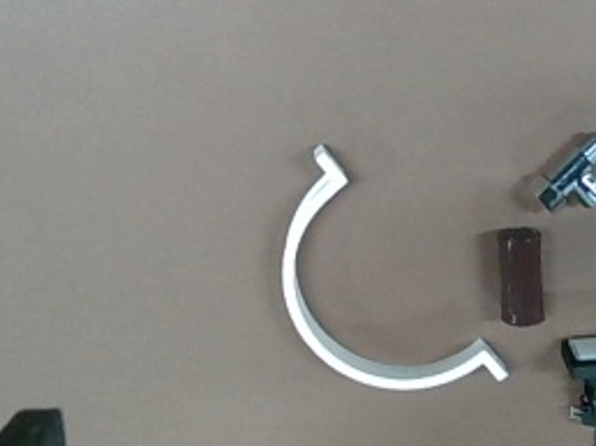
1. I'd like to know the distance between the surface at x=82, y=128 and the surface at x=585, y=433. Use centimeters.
40.8 centimeters or so.
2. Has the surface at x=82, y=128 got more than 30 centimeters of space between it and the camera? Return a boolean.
true
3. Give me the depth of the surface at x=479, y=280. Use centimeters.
Around 61.5 centimeters.
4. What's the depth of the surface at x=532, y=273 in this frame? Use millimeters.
589 millimeters, roughly.
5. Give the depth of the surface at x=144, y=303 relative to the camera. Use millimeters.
Looks like 633 millimeters.
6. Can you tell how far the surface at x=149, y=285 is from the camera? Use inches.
About 24.8 inches from the camera.
